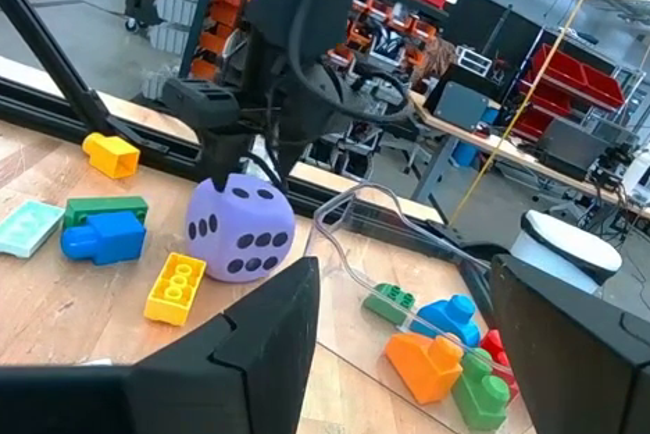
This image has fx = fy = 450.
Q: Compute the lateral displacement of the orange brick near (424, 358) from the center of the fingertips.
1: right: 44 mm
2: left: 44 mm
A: 1
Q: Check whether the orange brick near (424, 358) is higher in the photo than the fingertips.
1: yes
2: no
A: 2
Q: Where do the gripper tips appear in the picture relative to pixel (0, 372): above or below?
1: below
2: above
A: 2
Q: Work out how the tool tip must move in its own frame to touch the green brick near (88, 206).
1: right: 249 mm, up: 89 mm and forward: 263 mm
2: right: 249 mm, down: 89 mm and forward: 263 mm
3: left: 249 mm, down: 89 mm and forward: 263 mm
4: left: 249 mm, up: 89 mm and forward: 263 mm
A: 3
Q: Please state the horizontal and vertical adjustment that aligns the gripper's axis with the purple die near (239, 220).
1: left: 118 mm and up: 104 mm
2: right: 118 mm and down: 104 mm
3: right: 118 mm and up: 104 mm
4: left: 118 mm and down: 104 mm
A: 4
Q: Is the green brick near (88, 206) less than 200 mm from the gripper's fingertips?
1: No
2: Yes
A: 1
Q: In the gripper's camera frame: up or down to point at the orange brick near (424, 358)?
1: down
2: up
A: 1
